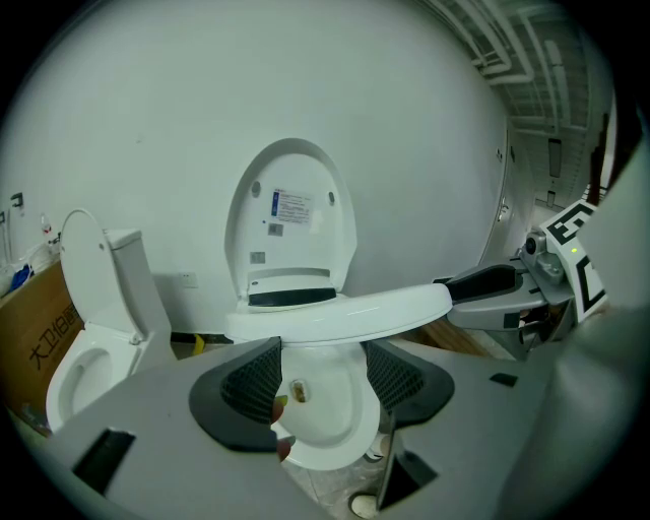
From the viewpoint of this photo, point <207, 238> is 0.520 m away.
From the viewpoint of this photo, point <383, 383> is 0.066 m away.
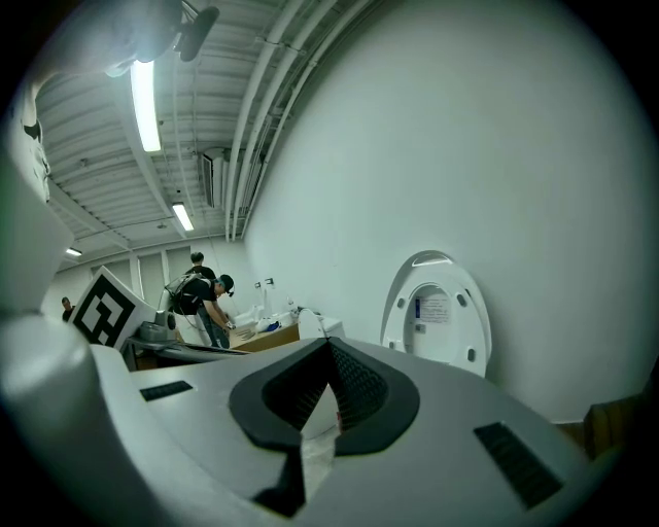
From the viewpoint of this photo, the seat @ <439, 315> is 0.504 m away.
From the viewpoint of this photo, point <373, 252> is 0.838 m away.
